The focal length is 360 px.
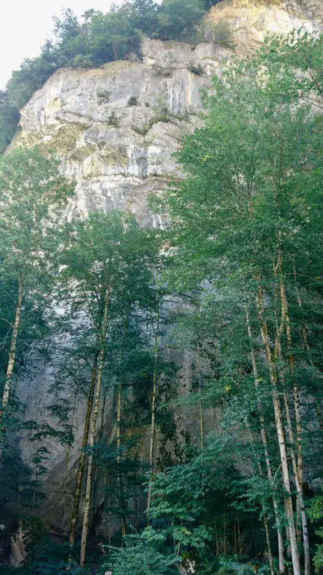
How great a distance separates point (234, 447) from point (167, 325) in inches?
308

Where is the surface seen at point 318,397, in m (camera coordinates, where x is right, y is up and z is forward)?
(3.58, -2.50, 8.21)

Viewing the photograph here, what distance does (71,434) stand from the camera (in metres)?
12.6

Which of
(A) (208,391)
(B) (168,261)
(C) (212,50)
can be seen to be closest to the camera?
(A) (208,391)

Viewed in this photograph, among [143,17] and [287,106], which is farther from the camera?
[143,17]

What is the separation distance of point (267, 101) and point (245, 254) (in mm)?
4366

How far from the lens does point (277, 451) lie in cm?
811

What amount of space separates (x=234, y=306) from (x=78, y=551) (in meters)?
8.11

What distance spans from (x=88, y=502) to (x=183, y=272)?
6604 mm

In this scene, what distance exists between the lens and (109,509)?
935cm

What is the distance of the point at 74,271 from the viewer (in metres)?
12.1

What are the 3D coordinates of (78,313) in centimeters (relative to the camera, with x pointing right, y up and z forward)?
(-314, -98, 1358)

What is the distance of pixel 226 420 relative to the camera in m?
7.29

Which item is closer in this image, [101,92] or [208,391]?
[208,391]

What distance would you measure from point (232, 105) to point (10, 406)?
36.0ft

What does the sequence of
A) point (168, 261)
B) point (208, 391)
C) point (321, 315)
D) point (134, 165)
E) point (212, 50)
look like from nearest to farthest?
point (208, 391) → point (321, 315) → point (168, 261) → point (134, 165) → point (212, 50)

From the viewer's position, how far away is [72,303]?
1315 centimetres

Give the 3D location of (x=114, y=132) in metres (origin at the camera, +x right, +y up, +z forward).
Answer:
(-3.24, 10.72, 24.92)

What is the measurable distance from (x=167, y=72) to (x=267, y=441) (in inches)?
1187

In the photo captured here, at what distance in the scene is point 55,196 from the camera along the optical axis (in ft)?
41.6

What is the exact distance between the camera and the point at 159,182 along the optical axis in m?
23.1

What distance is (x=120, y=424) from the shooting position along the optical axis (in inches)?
436

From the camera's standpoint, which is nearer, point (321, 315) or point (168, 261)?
point (321, 315)
